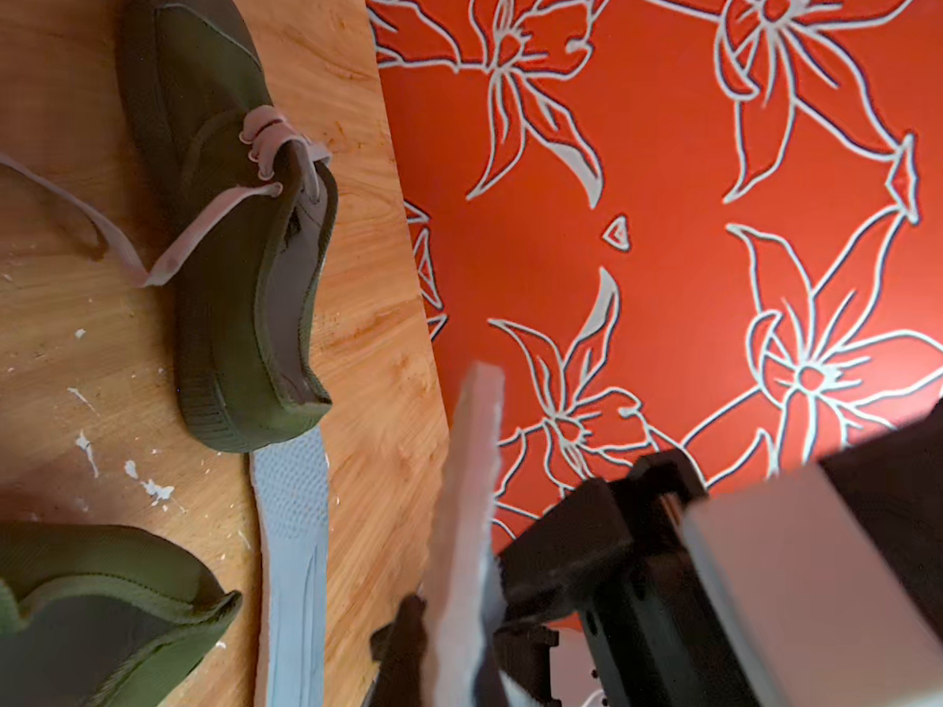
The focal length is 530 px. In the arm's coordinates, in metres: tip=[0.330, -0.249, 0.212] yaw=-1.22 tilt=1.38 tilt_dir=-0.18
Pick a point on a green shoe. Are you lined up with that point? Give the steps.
Green shoe: at (252, 399)
Where the gripper would land if lowered straight down: (19, 632)
Gap right in the image ≈ 0.104 m
Gap up in the image ≈ 0.103 m
Image right, in the arm's axes = (cos(yaw), sin(yaw)) = (cos(-1.22), sin(-1.22)) = (0.344, -0.939)
Image up, in the arm's axes = (-sin(yaw), cos(yaw)) = (0.939, 0.344)
Move = gap right × image right + gap up × image up = 0.104 × (0.344, -0.939) + 0.103 × (0.939, 0.344) = (0.132, -0.062) m
Goal = tip + move = (0.330, -0.249) + (0.132, -0.062) = (0.462, -0.311) m
Distance to move = √(0.132² + (-0.062)²) = 0.146 m
Lined up (within 0.02 m)? 0.146 ≥ 0.02, so no
